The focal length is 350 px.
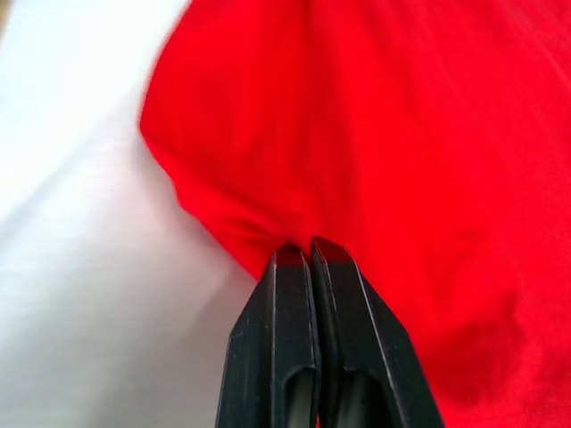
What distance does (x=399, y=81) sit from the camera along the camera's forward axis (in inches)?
6.01

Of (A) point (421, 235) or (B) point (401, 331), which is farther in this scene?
(A) point (421, 235)

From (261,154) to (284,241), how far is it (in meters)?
0.04

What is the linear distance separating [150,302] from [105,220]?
33 millimetres

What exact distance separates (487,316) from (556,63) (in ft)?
0.48

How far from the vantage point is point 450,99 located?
156mm

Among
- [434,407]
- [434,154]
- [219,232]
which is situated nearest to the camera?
[434,407]

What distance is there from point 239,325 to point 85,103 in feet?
0.39

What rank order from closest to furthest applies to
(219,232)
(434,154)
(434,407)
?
(434,407) < (219,232) < (434,154)

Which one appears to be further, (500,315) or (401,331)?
(500,315)

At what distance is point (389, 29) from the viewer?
16.2 cm

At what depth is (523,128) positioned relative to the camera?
160mm

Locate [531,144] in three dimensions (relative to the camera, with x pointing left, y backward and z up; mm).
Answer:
(-113, -157, 31)

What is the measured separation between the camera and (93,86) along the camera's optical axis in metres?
0.14

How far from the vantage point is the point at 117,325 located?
4.09 inches

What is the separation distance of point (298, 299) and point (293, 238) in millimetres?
29

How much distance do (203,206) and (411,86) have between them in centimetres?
10.8

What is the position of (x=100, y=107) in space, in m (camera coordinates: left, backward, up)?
(0.073, -0.137, 0.041)

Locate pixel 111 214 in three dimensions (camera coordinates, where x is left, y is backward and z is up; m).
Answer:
(0.059, -0.119, -0.001)

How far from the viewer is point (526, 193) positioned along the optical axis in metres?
0.14

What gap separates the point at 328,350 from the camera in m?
0.06

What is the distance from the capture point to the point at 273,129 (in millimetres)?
128

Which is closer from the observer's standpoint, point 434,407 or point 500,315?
point 434,407
